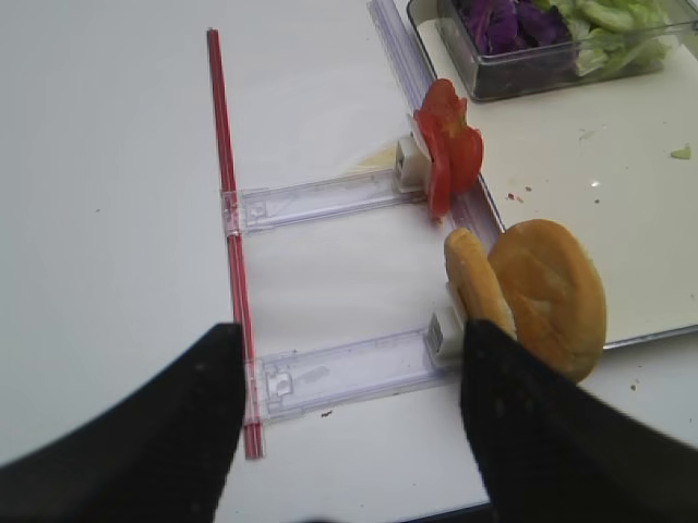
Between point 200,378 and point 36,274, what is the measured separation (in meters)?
0.350

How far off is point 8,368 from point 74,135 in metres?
0.202

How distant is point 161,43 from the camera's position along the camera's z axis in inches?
20.32

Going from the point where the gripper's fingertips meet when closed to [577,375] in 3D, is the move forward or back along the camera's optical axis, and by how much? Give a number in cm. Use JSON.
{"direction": "forward", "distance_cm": 14.5}

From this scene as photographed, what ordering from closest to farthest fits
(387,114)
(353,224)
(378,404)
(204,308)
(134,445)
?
(134,445), (378,404), (204,308), (353,224), (387,114)

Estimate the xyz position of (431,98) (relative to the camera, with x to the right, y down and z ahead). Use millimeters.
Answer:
(61, -104, 406)

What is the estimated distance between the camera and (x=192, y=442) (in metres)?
0.082

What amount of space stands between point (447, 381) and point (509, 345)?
240mm

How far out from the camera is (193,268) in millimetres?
378

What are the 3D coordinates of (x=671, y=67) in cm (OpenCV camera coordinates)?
(28.2, -14.9, 47.4)

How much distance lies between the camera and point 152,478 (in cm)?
6.6

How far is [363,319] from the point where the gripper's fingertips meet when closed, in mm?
234

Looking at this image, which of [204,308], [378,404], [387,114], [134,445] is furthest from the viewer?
[387,114]

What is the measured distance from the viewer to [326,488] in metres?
0.300

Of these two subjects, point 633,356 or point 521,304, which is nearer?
point 521,304

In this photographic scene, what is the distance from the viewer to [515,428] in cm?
8.4

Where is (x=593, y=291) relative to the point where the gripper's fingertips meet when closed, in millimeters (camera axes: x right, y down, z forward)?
(115, -2, 134)

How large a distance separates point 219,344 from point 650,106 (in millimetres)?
460

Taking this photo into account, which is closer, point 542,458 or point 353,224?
point 542,458

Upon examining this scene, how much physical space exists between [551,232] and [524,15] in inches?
10.93

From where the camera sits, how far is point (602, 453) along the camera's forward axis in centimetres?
6.6

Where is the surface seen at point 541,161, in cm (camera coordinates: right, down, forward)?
(15.0, -5.8, 42.1)

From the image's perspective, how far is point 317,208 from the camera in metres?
0.404

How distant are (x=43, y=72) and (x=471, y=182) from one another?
407 mm

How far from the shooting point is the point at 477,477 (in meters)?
0.302

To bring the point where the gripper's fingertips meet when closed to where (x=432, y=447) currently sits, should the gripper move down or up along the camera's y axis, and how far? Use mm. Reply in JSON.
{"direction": "down", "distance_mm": 94}

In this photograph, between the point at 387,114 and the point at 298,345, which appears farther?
the point at 387,114
